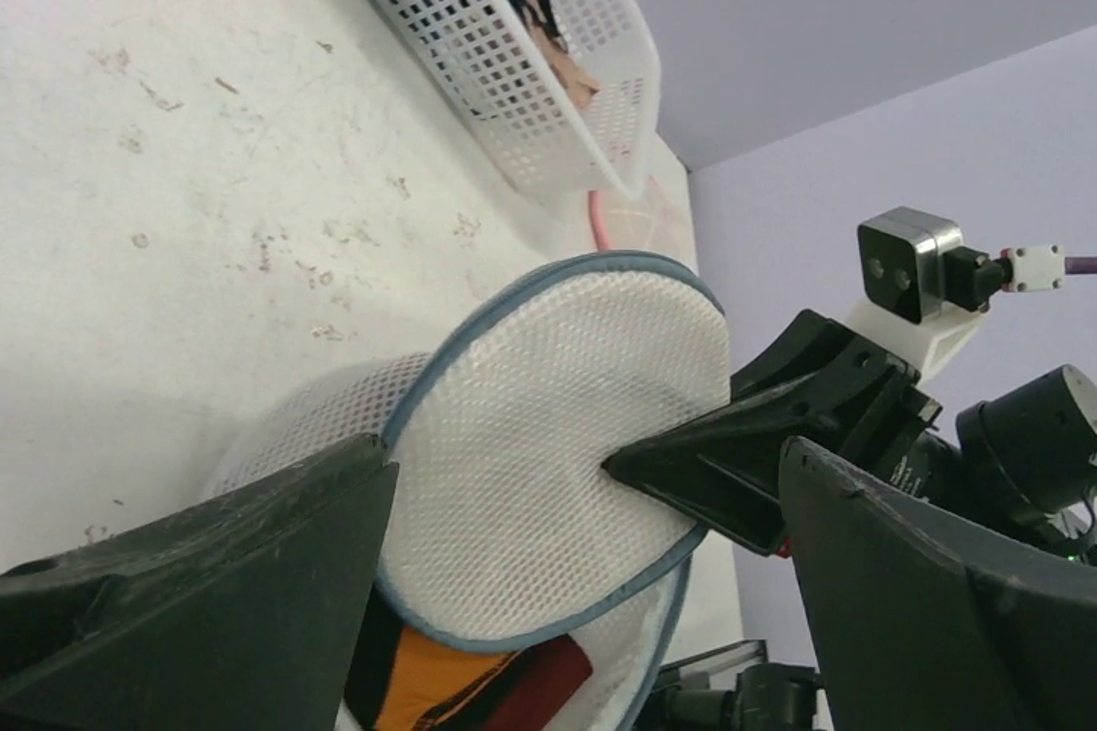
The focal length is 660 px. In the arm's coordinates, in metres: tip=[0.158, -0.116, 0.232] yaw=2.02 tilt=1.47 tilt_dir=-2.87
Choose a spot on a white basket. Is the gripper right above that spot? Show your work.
White basket: at (561, 148)
Going straight down, the gripper lands at: (84, 548)
Error right in the picture ≈ 0.185 m
Error up in the picture ≈ 0.336 m
Picture right, in the arm's axes = (cos(yaw), sin(yaw)) = (cos(2.02), sin(2.02)) = (-0.434, 0.901)
Picture up, in the arm's axes = (-sin(yaw), cos(yaw)) = (-0.901, -0.434)
Move = error right × picture right + error up × picture up = 0.185 × (-0.434, 0.901) + 0.336 × (-0.901, -0.434) = (-0.383, 0.021) m
Goal = tip + move = (0.158, -0.116) + (-0.383, 0.021) = (-0.225, -0.095) m
Distance to move = √((-0.383)² + 0.021²) = 0.384 m
Lined up (within 0.02 m)? 0.384 ≥ 0.02, so no
